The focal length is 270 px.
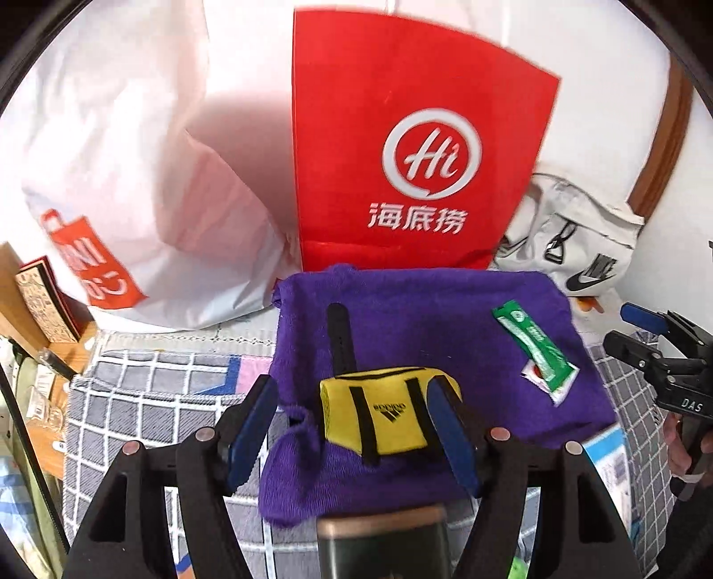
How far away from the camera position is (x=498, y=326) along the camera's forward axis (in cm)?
28.5

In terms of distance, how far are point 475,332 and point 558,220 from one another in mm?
189

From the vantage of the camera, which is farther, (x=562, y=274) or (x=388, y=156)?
(x=562, y=274)

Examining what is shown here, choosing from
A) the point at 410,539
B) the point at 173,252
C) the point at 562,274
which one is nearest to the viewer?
the point at 410,539

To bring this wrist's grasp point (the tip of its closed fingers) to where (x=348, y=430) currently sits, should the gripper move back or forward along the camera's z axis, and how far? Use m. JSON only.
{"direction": "forward", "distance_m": 0.046}

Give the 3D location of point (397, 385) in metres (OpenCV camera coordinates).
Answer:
(0.036, 0.061, 0.213)

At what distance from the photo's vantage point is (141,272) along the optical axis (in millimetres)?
145

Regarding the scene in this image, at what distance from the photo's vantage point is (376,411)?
0.192m

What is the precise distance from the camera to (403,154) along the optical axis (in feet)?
0.629

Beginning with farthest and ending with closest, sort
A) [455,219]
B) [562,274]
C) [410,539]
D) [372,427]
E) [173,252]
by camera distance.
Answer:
1. [562,274]
2. [455,219]
3. [372,427]
4. [173,252]
5. [410,539]

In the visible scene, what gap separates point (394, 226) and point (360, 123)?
0.347ft

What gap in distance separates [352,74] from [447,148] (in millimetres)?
97

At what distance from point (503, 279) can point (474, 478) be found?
28.8 cm

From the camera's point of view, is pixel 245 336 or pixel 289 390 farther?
pixel 245 336

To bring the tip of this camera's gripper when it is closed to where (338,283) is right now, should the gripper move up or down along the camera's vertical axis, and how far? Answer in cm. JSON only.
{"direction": "up", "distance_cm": 6.0}

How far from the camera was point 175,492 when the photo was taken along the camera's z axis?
0.155 m

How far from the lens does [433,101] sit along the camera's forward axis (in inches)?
6.06

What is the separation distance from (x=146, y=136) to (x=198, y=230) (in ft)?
0.256

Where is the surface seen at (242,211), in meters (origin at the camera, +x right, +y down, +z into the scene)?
(-0.090, -0.080, 0.201)

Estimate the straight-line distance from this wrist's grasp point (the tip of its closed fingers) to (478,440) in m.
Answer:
0.072

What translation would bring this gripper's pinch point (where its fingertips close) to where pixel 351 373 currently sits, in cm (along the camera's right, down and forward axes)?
(-0.1, 2.1, 10.7)

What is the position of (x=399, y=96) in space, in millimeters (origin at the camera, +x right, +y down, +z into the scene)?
(34, -154, 152)

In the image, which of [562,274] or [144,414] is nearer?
[144,414]

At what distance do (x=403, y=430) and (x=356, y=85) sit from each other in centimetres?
25.0

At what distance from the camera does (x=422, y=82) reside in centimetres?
14.1

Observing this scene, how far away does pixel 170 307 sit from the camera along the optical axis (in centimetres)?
19.2

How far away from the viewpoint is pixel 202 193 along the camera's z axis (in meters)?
0.152
